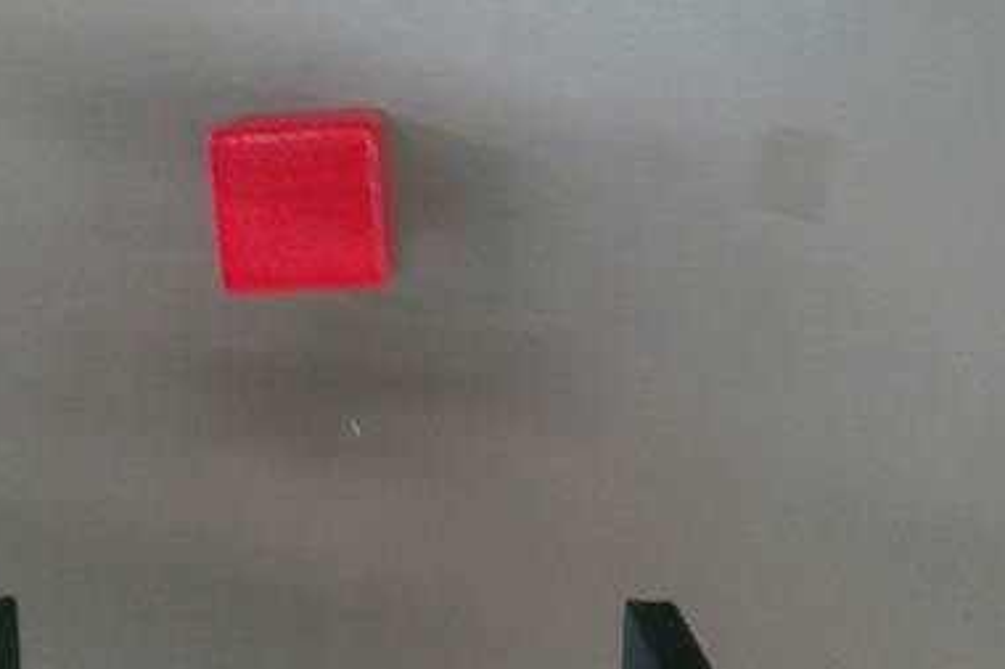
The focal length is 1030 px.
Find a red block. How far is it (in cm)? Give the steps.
Position in the image: (294, 178)
Edges: (295, 115), (305, 290)
Size in the image = √((305 − 295)² + (290 − 115)²) = 175 px
Actual size ≈ 5.3 cm
Depth = focal length × actual size ÷ size in the image = 1030 × 5.3 ÷ 175 = 31.2 cm
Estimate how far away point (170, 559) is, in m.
0.388
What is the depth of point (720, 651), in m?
0.387
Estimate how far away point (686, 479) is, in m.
0.372
